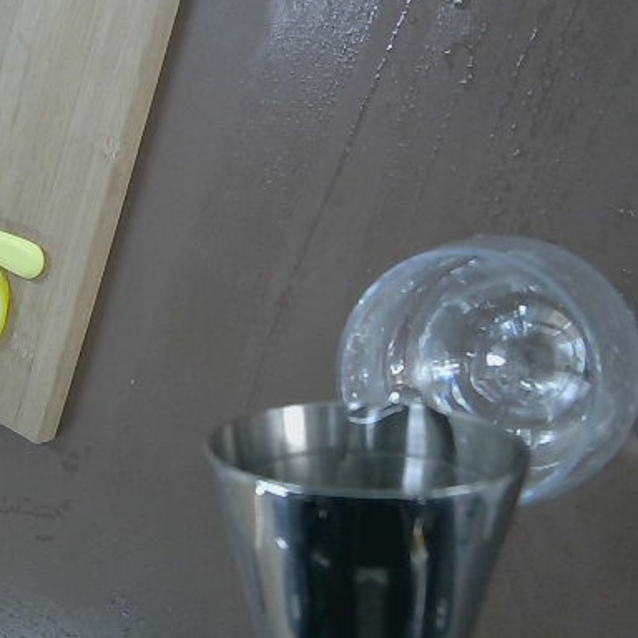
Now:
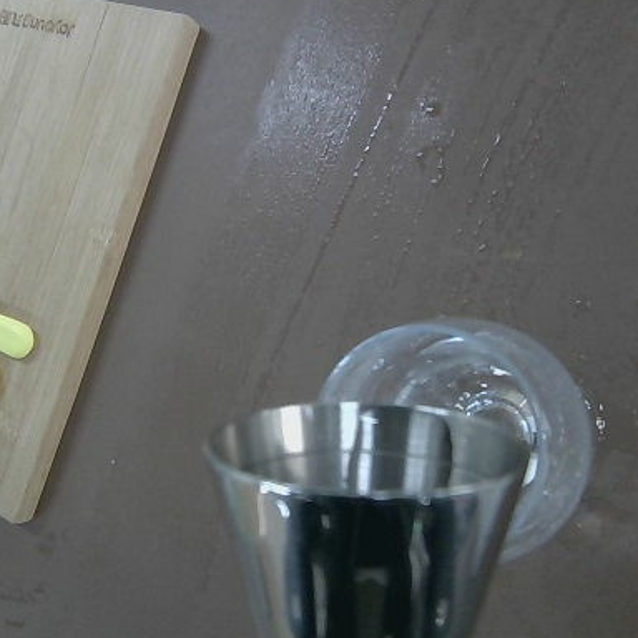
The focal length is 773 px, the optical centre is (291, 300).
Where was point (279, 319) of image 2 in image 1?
[299, 235]
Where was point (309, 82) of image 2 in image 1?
out of view
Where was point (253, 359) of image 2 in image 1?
[272, 277]
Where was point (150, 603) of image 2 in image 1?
[175, 522]
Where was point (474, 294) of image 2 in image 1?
[507, 205]
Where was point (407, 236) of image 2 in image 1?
[435, 143]
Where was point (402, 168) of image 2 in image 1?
[429, 68]
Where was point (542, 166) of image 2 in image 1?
[584, 62]
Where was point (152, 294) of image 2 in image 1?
[164, 210]
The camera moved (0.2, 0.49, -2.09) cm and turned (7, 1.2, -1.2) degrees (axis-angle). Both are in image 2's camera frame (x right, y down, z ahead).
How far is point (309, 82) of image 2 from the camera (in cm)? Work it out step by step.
Match in image 1: out of view, so can't triangulate
Depth by eye ≈ 44.9 cm
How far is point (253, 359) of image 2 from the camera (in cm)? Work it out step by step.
Match in image 1: (272, 277)
Lens distortion: small
Corrected for the turn = (272, 277) rotated by (-7, -1.2, 1.2) degrees = (255, 371)
Disparity in y = 371 - 359 = 12 px
Pixels from centre = 371 - 300 = 71 px
Depth = (focal length * move down - pixels from centre * move ahead) / disparity = (773 * 0.49 - 71 * (-2.09)) / 12 = (378.77 - (-148.39)) / 12 = 527.16 / 12 = 43.9 cm
